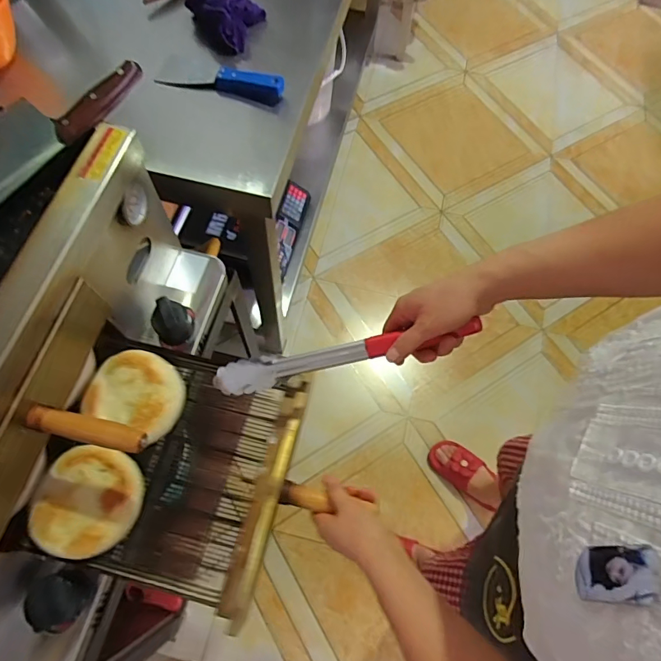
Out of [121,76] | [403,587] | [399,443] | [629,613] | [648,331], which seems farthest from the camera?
[399,443]

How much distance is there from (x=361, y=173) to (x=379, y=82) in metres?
0.467

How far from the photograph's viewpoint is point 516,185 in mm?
1670

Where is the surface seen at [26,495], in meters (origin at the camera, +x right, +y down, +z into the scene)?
(-0.367, 0.199, 0.533)

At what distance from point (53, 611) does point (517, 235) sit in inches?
62.68

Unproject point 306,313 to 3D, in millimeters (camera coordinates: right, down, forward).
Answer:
(-77, -55, 1429)

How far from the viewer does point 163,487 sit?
1.809ft

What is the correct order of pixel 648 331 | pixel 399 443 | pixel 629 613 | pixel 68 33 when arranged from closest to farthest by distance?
1. pixel 629 613
2. pixel 648 331
3. pixel 68 33
4. pixel 399 443

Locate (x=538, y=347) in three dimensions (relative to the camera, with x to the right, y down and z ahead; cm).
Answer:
(65.4, 5.2, 139.0)

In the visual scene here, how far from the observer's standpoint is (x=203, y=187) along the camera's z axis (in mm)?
686

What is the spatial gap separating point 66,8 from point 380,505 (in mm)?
1413

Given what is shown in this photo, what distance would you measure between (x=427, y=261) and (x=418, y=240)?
89mm

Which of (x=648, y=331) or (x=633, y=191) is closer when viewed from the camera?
(x=648, y=331)

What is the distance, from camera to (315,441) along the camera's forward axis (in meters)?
1.277

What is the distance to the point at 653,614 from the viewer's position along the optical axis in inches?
7.70

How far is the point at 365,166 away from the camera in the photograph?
1.641 m

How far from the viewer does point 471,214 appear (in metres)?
1.608

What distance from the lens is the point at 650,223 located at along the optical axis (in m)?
0.368

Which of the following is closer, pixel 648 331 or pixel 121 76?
pixel 648 331

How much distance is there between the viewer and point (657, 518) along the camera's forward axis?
0.716 ft

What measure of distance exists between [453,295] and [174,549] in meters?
0.436

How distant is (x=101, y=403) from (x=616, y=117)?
214.3 cm

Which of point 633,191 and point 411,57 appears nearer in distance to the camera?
point 633,191
